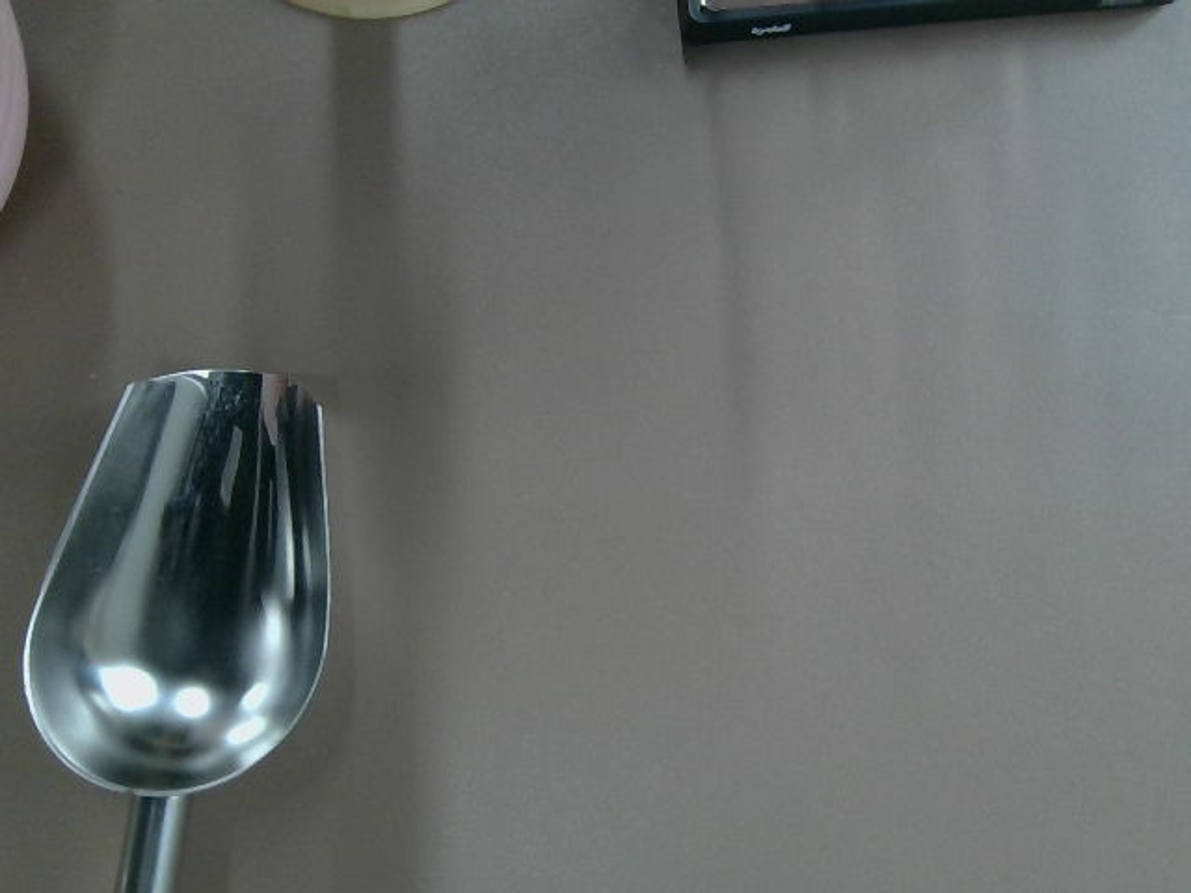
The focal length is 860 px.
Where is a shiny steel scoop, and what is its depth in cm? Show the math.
Pixel: (187, 596)
Edges: (117, 788), (281, 379)
Size in pixels = √((281 - 117)² + (788 - 379)²) = 441 px
Actual size ≈ 14.6 cm
Depth = focal length · actual size / size in pixels = 860 · 14.6 / 441 = 28.5 cm
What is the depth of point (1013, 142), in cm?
35.1
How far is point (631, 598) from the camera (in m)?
0.33
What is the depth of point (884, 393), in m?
0.34
